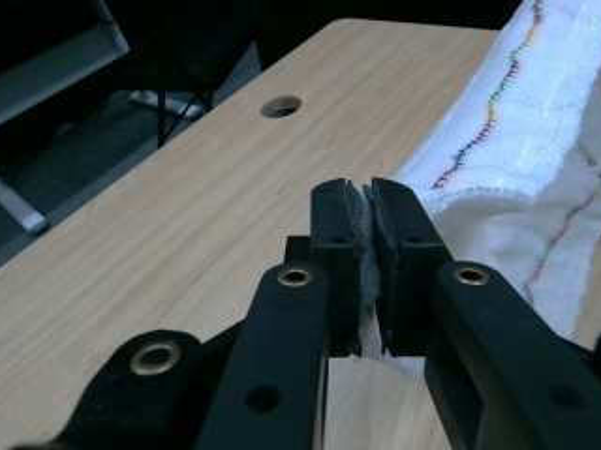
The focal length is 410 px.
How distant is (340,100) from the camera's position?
47.1cm

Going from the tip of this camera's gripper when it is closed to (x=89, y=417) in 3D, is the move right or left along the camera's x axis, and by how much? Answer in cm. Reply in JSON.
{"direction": "left", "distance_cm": 4.4}

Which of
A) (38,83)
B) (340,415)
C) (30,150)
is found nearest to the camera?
(340,415)

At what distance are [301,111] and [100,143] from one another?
1.745 m

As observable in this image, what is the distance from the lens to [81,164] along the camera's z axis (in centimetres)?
184.8

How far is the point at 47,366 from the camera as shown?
0.305 m

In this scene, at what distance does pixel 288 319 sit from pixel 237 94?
511 mm

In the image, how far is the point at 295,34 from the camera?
1.381 meters

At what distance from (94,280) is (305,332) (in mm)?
342

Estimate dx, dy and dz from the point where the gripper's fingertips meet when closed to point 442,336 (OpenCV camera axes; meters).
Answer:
(0.009, 0.019, -0.035)

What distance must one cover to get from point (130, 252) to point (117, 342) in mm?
91

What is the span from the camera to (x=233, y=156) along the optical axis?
43.9 centimetres

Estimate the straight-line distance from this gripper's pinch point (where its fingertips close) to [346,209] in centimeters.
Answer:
1.5

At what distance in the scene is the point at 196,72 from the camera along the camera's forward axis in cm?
120.0

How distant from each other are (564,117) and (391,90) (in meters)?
0.358

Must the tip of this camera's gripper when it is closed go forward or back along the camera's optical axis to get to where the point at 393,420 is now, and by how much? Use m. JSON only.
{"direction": "forward", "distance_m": 0.112}

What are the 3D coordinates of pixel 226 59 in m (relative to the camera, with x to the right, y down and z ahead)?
(-0.228, -0.516, 1.281)

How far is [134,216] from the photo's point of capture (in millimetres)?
405

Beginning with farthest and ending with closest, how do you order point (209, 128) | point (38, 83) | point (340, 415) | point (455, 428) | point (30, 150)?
point (30, 150), point (38, 83), point (209, 128), point (340, 415), point (455, 428)

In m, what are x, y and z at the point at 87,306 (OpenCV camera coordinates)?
(-0.169, 0.065, 0.336)

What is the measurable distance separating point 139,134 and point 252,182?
5.626 feet

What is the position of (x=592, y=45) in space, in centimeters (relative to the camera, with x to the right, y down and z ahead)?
(11.0, -6.8, 14.4)

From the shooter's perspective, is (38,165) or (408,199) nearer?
(408,199)

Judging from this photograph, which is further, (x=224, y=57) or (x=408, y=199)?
(x=224, y=57)

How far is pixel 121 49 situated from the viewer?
6.350 ft

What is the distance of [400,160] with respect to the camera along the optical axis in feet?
1.229

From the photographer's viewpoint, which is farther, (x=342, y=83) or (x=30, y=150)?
(x=30, y=150)
